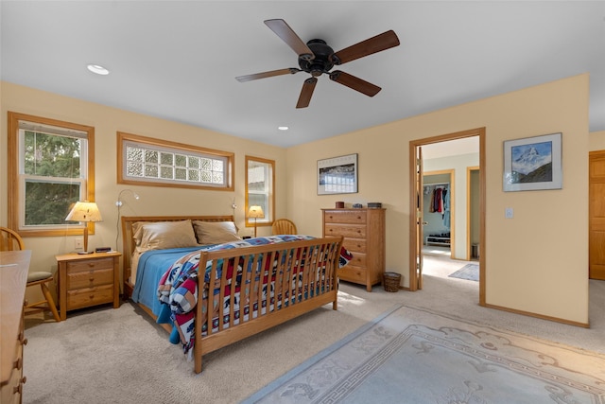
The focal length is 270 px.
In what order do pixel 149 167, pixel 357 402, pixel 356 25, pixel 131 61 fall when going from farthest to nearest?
1. pixel 149 167
2. pixel 131 61
3. pixel 356 25
4. pixel 357 402

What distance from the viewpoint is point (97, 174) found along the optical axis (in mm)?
3395

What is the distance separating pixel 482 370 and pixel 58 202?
4586 mm

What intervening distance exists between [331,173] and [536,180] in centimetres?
289

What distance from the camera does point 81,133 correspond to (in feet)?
10.9

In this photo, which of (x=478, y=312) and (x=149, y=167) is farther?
(x=149, y=167)

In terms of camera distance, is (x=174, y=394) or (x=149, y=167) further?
(x=149, y=167)

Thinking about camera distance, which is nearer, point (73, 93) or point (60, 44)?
point (60, 44)

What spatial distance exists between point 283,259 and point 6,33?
9.22ft

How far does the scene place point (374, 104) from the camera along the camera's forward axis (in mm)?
3430

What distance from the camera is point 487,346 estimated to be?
2.27m

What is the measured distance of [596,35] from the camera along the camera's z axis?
205cm

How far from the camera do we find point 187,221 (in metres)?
3.79

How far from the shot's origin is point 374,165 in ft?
14.3

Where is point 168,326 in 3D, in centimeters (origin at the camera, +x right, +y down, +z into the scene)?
(-121, 112, 240)

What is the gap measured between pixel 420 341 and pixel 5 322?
8.66ft

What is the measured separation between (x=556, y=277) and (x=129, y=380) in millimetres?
3981

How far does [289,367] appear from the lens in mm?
1989

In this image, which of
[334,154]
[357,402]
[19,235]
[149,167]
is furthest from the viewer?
[334,154]

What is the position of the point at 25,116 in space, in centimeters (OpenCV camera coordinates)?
(-304, -93, 292)

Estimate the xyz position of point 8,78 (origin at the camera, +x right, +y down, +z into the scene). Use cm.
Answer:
(-301, -127, 273)

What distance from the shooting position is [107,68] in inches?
100.0

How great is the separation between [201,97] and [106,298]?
2.58 m
